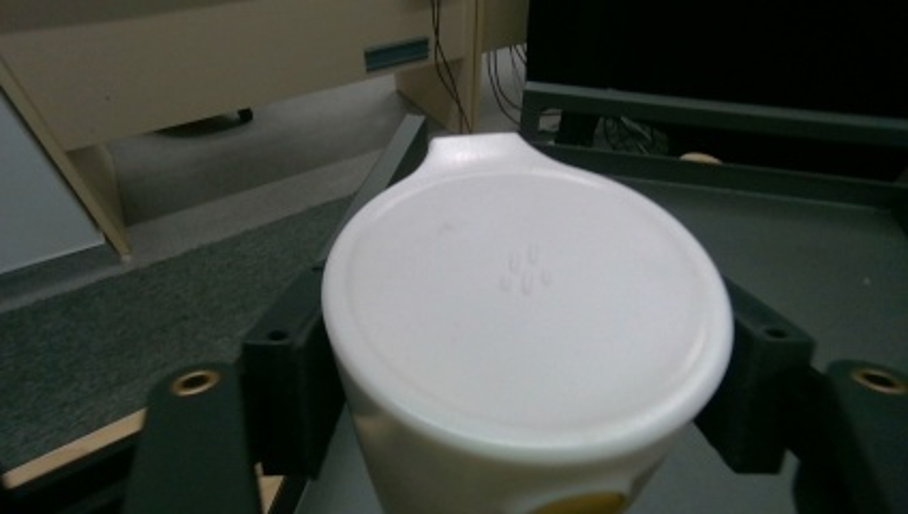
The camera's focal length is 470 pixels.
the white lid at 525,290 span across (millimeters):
65
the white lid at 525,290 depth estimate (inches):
3.0
